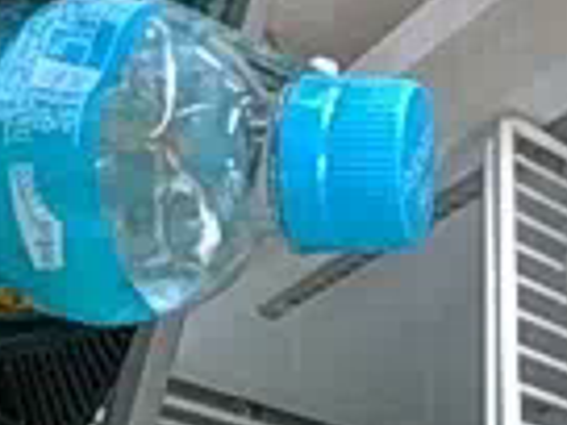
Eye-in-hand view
Prompt: The spot at x=564, y=147 — depth?
Response: approx. 45.0 centimetres

Prompt: Out of the spot at x=177, y=364 and the spot at x=506, y=2, which one is the farther away?
Response: the spot at x=177, y=364

Prompt: Check whether the spot at x=318, y=22 lies at a greater depth than the spot at x=539, y=177.
Response: yes

Prompt: What's the camera's distance to the spot at x=27, y=206?
Response: approx. 15.4 centimetres

Prompt: Camera-to-spot at x=531, y=47 range?
Response: approx. 40.9 centimetres

Prompt: The spot at x=539, y=177 is how far from the spot at x=564, y=147?
Response: approx. 2.3 centimetres

